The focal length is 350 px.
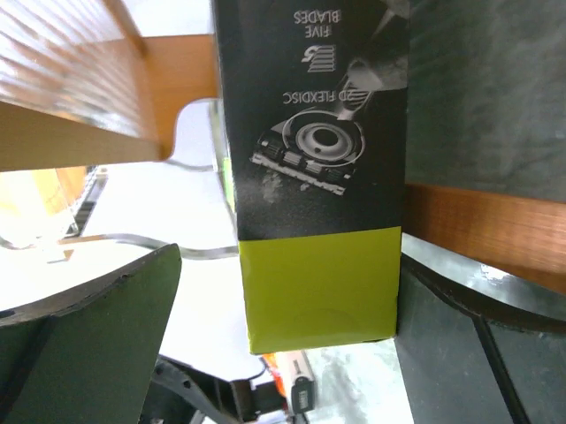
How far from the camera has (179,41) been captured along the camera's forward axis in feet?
1.398

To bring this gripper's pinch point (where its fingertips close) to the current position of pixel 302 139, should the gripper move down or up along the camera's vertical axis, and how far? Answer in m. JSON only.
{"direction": "up", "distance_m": 0.038}

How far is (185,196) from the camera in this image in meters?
1.025

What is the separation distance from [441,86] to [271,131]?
80mm

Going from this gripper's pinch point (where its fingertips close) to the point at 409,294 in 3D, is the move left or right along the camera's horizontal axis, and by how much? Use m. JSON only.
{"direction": "right", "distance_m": 0.044}

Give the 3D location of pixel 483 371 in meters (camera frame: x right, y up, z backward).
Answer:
(0.038, -0.032, -0.068)

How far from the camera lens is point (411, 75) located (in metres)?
0.153

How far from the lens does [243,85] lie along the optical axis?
92 millimetres

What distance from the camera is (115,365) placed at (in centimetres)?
9.6

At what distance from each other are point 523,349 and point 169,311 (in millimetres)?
120

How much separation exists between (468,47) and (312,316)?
10.6 cm

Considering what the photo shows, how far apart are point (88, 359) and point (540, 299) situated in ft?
0.425

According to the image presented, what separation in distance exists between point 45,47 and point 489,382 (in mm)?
199

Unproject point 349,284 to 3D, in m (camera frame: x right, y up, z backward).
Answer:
(0.019, -0.024, -0.112)

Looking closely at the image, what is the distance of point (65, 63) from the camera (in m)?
0.171

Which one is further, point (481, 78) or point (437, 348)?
point (481, 78)

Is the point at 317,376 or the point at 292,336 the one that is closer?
the point at 292,336

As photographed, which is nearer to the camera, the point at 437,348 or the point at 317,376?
the point at 437,348

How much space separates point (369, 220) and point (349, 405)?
286mm

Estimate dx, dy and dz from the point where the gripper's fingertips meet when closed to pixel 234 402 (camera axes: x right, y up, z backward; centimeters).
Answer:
(-5.6, -19.5, -23.4)

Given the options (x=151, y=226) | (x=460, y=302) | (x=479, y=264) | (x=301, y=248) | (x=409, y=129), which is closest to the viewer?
(x=460, y=302)

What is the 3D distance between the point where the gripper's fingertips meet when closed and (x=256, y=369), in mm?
1036

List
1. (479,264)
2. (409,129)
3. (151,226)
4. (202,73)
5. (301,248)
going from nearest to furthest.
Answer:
(301,248), (479,264), (409,129), (202,73), (151,226)

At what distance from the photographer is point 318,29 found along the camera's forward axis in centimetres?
9.0

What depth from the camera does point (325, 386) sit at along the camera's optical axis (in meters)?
0.410

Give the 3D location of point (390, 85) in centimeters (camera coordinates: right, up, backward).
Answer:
(2.8, 3.5, -9.6)

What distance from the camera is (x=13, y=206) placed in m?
0.495
